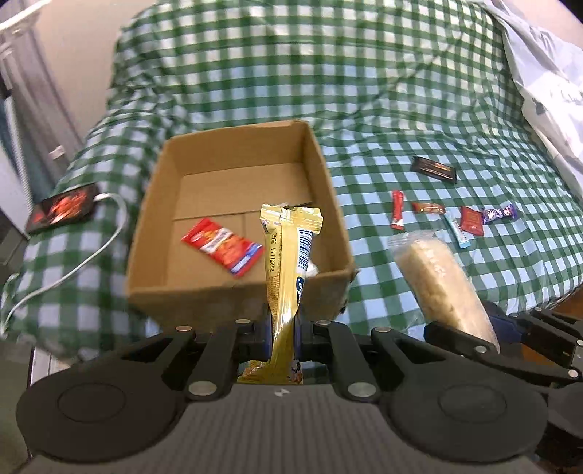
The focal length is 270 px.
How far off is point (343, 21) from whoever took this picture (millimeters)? 519 mm
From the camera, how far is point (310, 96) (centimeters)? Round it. 65 cm
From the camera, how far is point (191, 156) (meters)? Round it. 0.52 m
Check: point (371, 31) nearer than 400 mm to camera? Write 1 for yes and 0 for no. 0
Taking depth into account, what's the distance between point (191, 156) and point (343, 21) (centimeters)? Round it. 53 cm
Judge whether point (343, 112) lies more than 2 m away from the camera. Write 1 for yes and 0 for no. 0
